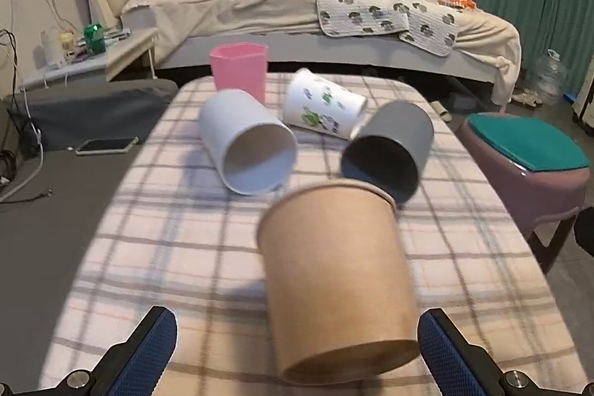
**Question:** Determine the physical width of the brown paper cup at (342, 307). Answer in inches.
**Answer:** Something like 2.8 inches.

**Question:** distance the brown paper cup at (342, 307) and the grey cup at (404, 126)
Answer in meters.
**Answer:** Somewhere around 0.193 meters.

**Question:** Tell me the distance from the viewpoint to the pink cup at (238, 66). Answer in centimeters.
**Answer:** I'd say 32.3 centimeters.

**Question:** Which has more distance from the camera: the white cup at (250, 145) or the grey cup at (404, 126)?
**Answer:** The white cup sits farther back.

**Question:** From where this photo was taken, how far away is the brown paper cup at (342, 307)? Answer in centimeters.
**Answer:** 13.3 centimeters or so.

